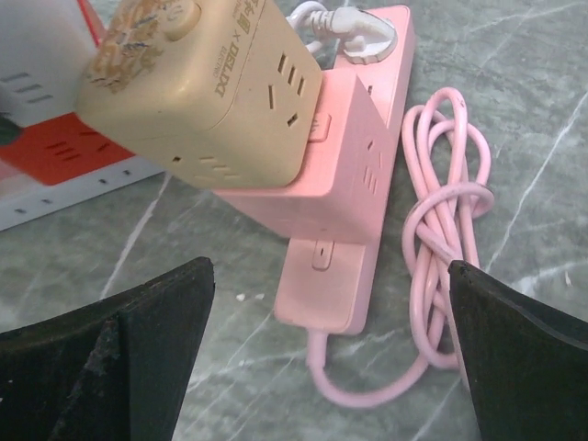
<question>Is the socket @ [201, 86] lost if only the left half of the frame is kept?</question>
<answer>No.</answer>
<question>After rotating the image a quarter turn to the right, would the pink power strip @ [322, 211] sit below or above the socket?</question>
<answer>Below.</answer>
